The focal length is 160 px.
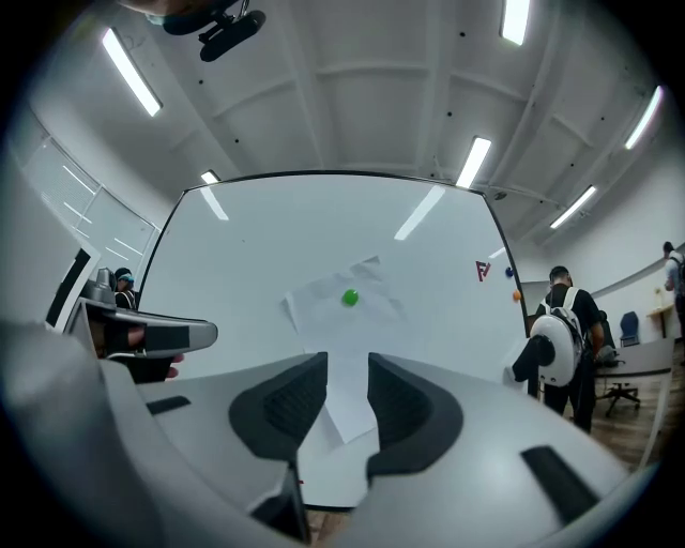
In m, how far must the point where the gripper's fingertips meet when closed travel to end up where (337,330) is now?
0.205

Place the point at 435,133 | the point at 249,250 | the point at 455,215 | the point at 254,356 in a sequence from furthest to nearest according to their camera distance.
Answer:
1. the point at 435,133
2. the point at 455,215
3. the point at 249,250
4. the point at 254,356

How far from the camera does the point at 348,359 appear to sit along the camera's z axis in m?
0.282

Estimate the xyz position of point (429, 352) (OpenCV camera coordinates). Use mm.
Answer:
(173, 163, 286)

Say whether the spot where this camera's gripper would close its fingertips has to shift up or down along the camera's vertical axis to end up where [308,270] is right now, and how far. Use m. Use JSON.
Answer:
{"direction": "up", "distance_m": 0.058}

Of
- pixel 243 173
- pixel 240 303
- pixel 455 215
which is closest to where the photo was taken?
pixel 240 303

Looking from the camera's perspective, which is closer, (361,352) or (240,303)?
(361,352)

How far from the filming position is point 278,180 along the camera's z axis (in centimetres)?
46.8

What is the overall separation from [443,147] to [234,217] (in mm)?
3034

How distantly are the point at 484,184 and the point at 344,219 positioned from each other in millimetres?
3297

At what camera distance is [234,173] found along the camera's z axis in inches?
92.11

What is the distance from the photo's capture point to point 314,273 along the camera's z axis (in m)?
0.347

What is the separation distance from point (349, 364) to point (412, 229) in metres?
0.352

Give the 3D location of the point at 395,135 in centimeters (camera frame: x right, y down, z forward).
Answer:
(78.4, -211.4, 198.0)

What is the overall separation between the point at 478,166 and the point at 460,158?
1123 mm

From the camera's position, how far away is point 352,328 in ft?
0.999

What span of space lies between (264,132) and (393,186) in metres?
2.732

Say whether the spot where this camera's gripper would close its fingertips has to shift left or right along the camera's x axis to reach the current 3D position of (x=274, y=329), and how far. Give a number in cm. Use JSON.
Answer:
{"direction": "left", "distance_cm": 13.4}

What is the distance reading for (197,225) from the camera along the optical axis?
0.405 metres

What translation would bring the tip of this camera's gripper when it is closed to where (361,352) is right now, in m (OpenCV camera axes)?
(0.039, 0.099, 0.180)

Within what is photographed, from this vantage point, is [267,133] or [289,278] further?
[267,133]

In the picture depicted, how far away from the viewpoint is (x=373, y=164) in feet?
8.271

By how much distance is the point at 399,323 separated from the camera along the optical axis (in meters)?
0.309

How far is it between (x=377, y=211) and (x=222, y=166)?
330.5 cm

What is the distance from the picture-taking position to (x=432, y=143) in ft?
6.141

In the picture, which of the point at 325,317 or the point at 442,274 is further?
the point at 442,274

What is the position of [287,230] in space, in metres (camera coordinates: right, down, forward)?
(-0.145, -0.107, 0.390)
